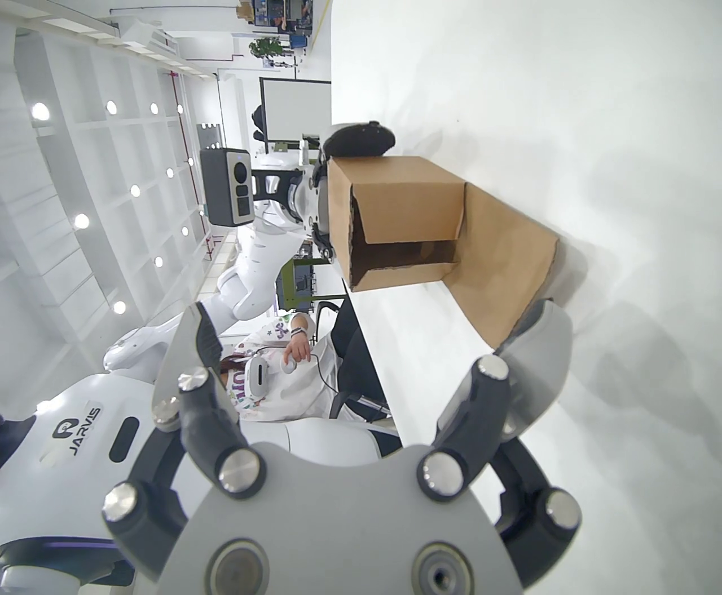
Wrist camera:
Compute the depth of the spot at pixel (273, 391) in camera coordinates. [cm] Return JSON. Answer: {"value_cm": 95.8}
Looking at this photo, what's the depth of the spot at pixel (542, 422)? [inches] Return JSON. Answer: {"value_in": 5.2}
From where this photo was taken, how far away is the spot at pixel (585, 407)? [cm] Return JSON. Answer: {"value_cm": 10.9}
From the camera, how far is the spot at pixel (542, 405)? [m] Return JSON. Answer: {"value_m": 0.069}
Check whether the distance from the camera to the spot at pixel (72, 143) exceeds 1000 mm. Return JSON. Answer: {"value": true}
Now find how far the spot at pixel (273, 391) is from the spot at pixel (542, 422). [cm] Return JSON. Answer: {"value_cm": 97.9}
